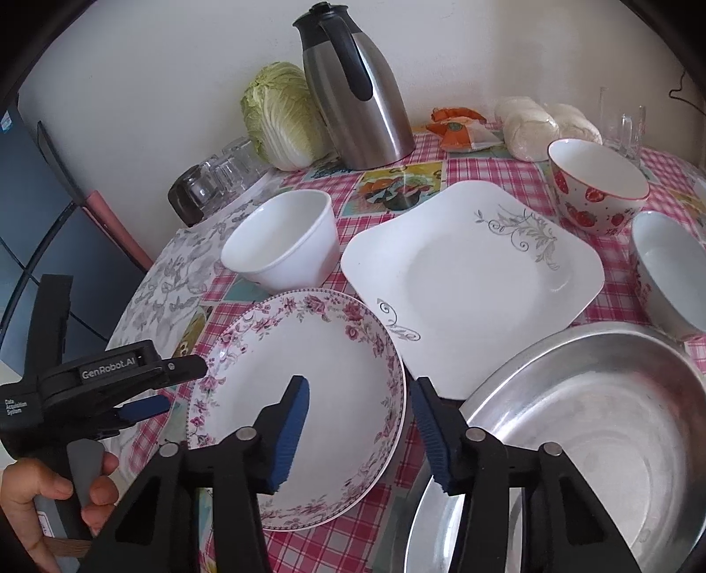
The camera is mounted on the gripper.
d(the spot at pixel (x=434, y=435), the spot at pixel (x=469, y=293)) (centimeters):
13.9
distance from camera to the spot at pixel (x=216, y=273) (centimeters):
34.9
Distance (the spot at pixel (x=216, y=273), the spot at pixel (x=145, y=367)) (centimeters):
26.2
3D dist the spot at pixel (x=549, y=282) to the spot at pixel (x=291, y=366) (centimeters):
21.3
